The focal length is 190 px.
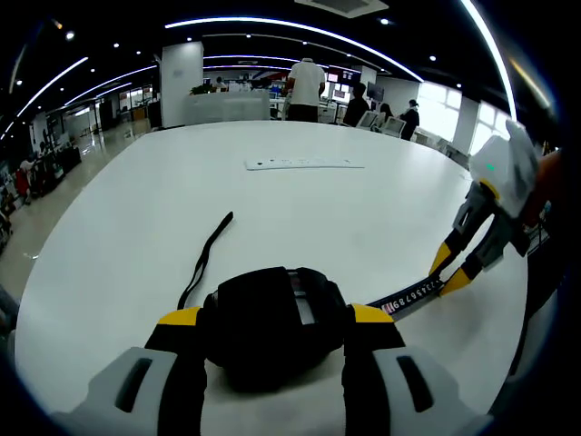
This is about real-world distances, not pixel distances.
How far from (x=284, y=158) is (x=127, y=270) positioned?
0.387 m

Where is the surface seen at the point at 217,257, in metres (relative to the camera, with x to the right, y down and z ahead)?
(-0.071, 0.036, 0.194)

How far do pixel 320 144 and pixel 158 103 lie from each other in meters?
5.478

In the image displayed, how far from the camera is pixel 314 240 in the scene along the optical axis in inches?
9.00

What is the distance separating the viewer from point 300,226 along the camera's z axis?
0.246m

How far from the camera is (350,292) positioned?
6.82 inches

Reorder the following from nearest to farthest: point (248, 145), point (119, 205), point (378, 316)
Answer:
point (378, 316), point (119, 205), point (248, 145)

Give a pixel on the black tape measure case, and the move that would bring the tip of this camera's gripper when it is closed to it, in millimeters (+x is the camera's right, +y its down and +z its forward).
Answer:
(273, 322), offset (-8, -18, -44)

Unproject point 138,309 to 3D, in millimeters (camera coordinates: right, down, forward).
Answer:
(-138, 81, 130)

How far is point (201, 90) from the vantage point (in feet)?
7.929

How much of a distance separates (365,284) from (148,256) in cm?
24.3

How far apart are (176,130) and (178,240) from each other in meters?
0.760

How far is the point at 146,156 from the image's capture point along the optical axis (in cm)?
43.1

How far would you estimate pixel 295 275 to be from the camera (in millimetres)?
91

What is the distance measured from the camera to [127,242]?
0.190m

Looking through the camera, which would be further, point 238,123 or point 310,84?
point 310,84

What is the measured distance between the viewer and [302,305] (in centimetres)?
7.9

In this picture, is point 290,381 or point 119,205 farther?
point 119,205
